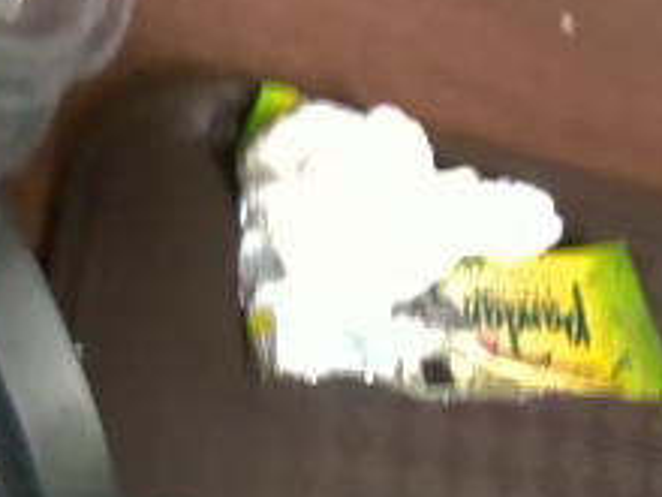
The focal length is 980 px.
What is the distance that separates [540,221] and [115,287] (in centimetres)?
13.8

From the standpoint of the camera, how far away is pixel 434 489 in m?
0.328

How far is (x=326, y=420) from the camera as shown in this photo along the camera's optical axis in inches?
12.63

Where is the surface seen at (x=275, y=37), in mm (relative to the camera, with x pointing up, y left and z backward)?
(78, 21, -363)

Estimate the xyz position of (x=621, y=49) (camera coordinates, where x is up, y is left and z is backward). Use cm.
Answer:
(8.1, -11.4, -42.8)

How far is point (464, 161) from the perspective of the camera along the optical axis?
1.232ft

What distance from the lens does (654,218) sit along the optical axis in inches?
15.78

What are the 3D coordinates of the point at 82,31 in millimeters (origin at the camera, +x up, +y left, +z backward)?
(52, 59, -226)

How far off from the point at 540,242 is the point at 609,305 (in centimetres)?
4.1

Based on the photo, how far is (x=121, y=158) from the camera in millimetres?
320

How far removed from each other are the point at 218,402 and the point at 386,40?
157 millimetres

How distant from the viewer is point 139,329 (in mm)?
305

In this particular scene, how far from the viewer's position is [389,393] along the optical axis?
33.3 cm

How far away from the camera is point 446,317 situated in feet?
1.093

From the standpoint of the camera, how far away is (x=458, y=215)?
321mm

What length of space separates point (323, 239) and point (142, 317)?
6.1cm

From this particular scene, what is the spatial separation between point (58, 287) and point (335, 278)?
8.6 centimetres
